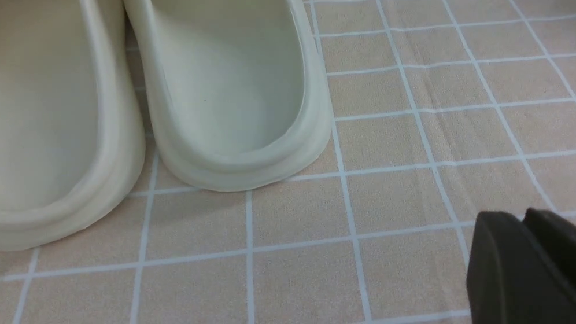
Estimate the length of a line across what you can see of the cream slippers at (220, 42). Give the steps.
Physical size ≈ 9.1 cm
Edge pixels: (142, 60), (308, 23)
Size in the image = √((308 - 142)² + (60 - 23)²) = 170 px
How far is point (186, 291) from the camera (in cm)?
22.3
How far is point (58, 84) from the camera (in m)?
0.29
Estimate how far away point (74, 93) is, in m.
0.29
